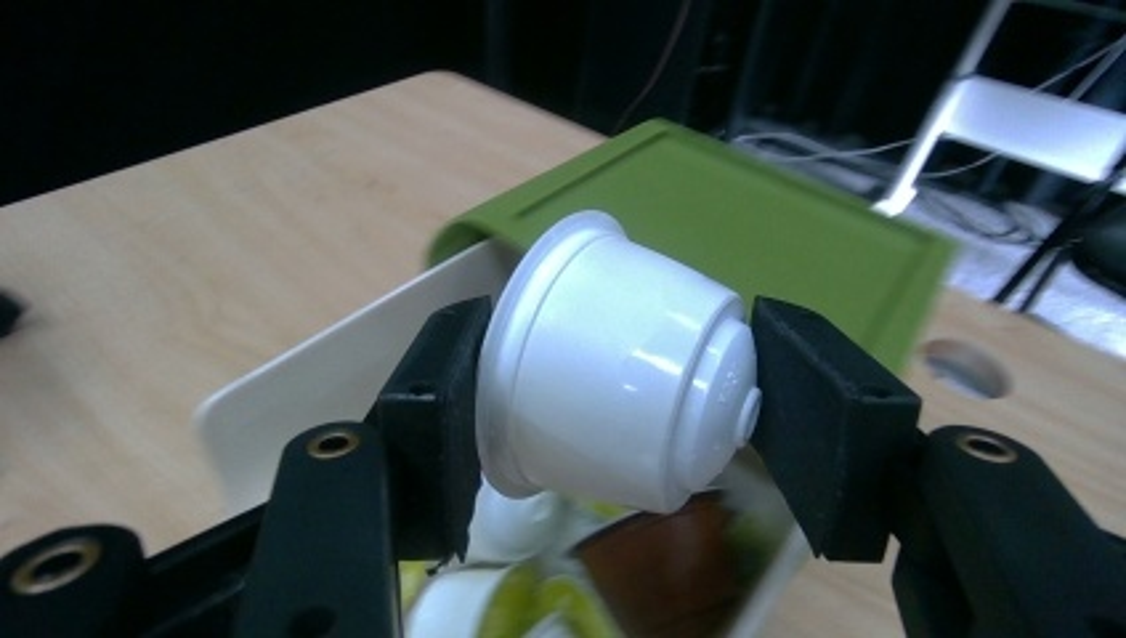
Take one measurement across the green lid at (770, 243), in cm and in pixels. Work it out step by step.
Physical size ≈ 15.0 cm
Edges: (520, 185), (937, 282)
Size in pixels = √((937 - 520)² + (282 - 185)²) = 428 px
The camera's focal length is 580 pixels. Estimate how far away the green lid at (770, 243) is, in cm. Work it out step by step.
Distance = focal length × physical size / size in pixels = 580 × 15.0 / 428 = 20.3 cm
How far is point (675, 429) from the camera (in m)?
0.083
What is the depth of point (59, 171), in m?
0.734
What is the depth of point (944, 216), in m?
1.772
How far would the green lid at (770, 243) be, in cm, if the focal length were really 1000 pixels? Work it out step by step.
Distance = focal length × physical size / size in pixels = 1000 × 15.0 / 428 = 35.0 cm
